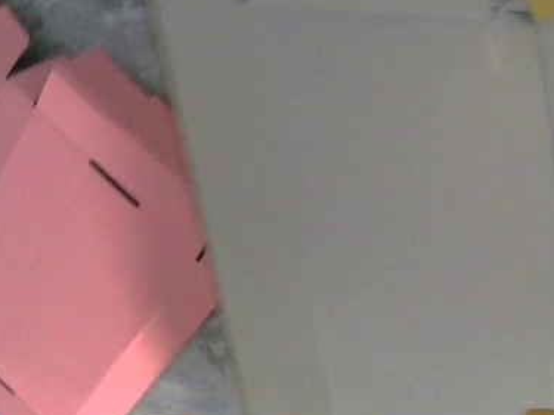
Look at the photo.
Is the distance from the camera to point (234, 166) greater than the distance to the white panel @ (386, 223)? Return a boolean.
Answer:
False
need distance point (274, 198) to the white inner panels @ (380, 282)
Roughly is fine.
Answer:
50 millimetres
Guess how far the white inner panels @ (380, 282) is from the lens. Roughly is fine.
Answer:
182 millimetres
Pick the farther one: point (433, 347) or point (274, 198).
Answer:
Point (433, 347)
What's the spatial distance between point (243, 238) and the white panel @ (386, 223)? Roughly is fine.
Answer:
58 millimetres
